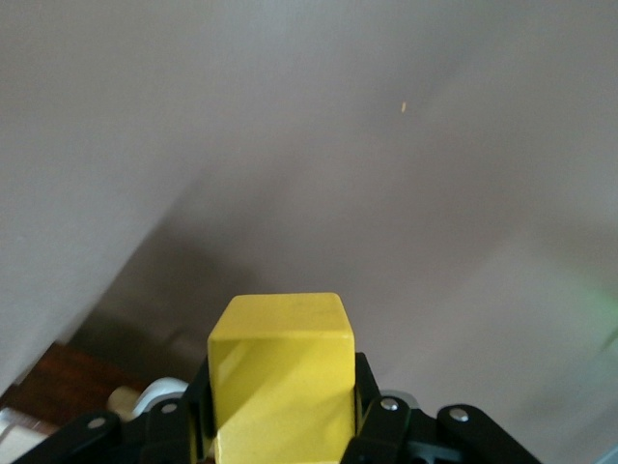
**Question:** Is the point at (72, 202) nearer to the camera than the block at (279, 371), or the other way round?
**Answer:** the block at (279, 371)

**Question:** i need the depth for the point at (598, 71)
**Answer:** 39.5 centimeters

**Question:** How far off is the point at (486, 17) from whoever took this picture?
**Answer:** 35.7 centimeters

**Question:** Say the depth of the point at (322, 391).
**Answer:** 12.7 centimeters

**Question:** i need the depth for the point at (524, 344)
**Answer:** 52.5 centimeters

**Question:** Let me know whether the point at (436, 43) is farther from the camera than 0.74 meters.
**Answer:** no

